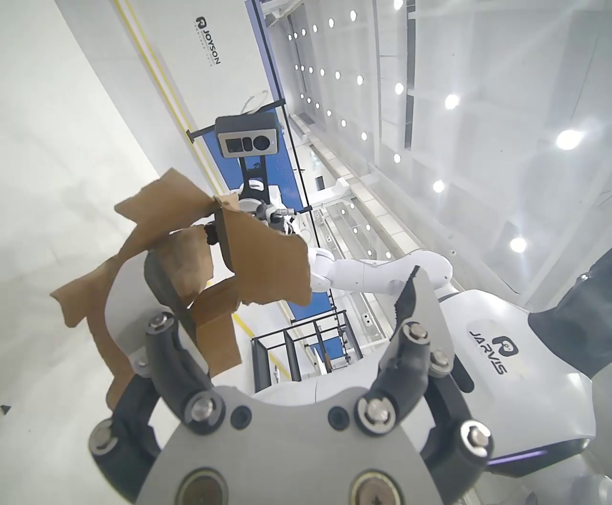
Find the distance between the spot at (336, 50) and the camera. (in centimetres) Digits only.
533.8
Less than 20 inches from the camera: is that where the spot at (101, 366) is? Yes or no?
yes
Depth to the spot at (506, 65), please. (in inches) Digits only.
100.5
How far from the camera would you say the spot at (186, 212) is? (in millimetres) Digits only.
128
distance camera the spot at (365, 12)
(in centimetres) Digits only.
408.8
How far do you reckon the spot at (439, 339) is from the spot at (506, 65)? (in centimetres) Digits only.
435.6
